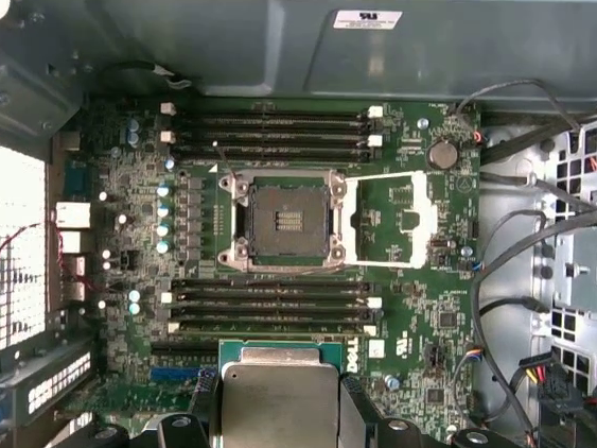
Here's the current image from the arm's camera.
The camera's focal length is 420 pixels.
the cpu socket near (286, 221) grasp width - 8.1 cm
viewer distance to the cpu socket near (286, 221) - 31.3 cm
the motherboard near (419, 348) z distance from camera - 31.8 cm
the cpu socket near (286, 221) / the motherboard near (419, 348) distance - 14.0 cm
